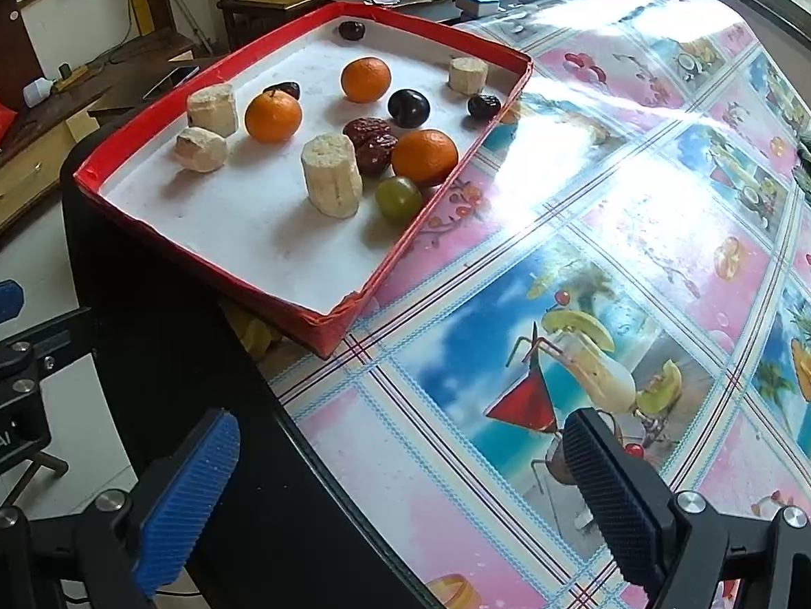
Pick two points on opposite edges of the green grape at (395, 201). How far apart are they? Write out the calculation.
Real size: about 2.2 cm
Edge pixels: (383, 214), (414, 183)
Apparent size = sqrt((414 - 383)^2 + (214 - 183)^2) = 44 px
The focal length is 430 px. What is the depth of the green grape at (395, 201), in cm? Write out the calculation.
Depth = focal length * real size / apparent size = 430 * 2.2 / 44 = 21.5 cm
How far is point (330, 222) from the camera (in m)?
0.217
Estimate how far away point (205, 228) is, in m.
0.212
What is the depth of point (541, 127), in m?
0.291
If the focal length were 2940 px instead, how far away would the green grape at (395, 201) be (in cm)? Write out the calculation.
Depth = focal length * real size / apparent size = 2940 * 2.2 / 44 = 147.0 cm
